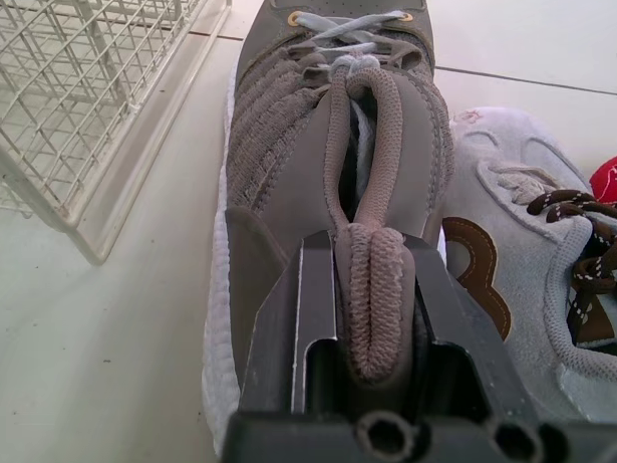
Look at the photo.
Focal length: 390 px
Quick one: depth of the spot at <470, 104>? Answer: About 22.9 centimeters
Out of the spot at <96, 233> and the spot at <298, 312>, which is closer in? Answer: The spot at <298, 312>
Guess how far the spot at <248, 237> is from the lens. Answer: About 11.0 centimeters
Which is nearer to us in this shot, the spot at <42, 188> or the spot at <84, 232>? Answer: The spot at <42, 188>
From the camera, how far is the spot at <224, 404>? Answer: About 10.3 centimeters
